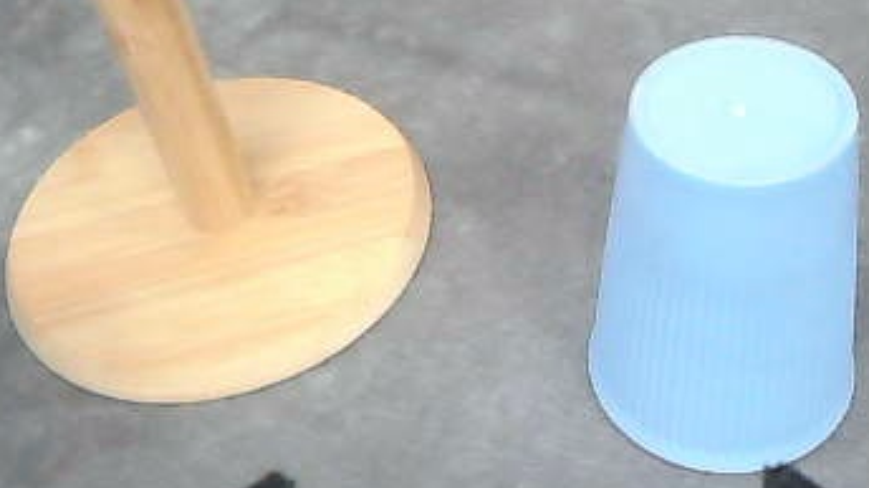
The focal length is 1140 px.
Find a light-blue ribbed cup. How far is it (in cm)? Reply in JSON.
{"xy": [723, 332], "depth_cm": 30.0}
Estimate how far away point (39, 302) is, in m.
0.389
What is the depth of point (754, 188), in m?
0.271
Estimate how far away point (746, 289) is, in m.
0.290
